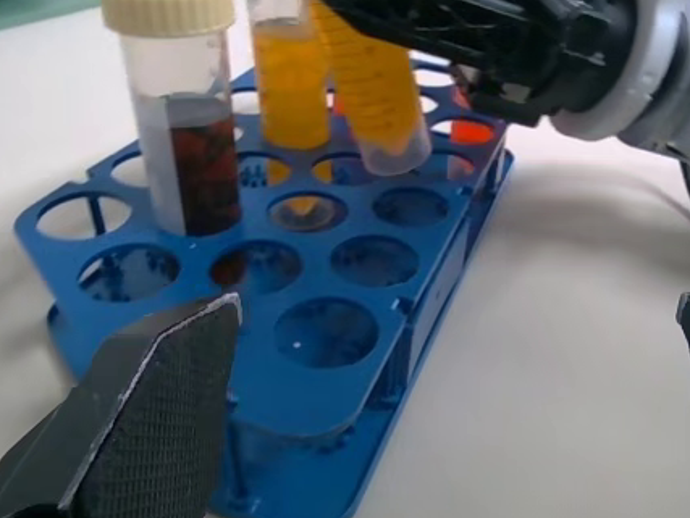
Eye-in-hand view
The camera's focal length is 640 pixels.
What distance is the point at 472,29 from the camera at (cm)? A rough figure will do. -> Around 19 cm
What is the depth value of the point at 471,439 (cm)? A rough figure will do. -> Around 20 cm
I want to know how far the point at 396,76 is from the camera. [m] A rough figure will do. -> Around 0.23 m
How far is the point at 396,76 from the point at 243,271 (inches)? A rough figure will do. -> Around 3 in
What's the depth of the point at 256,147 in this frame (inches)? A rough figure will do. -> Around 10 in
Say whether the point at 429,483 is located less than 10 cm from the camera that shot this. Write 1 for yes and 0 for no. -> 0
